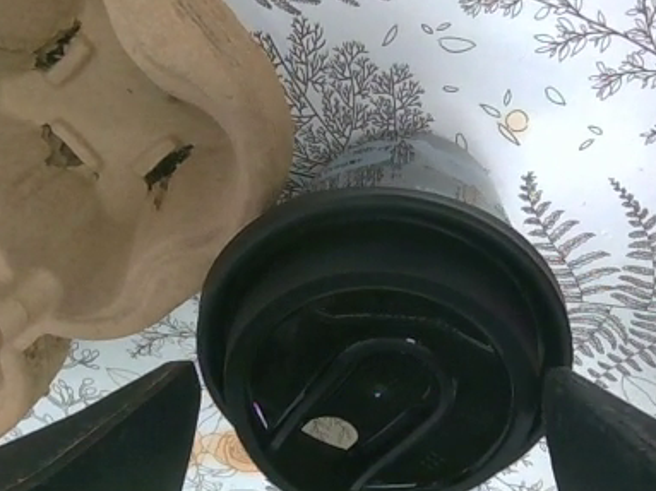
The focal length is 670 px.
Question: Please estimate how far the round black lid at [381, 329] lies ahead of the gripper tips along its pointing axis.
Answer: 0.8 centimeters along the approach axis.

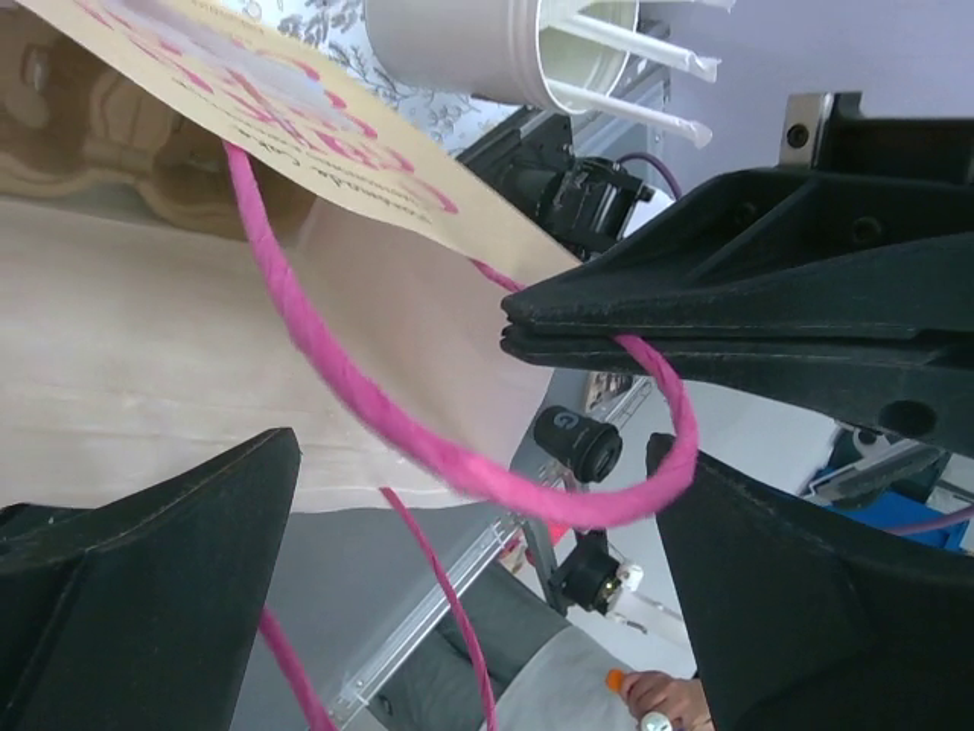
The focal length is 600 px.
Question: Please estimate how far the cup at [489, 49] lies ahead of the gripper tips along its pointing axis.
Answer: 29.8 centimeters along the approach axis.

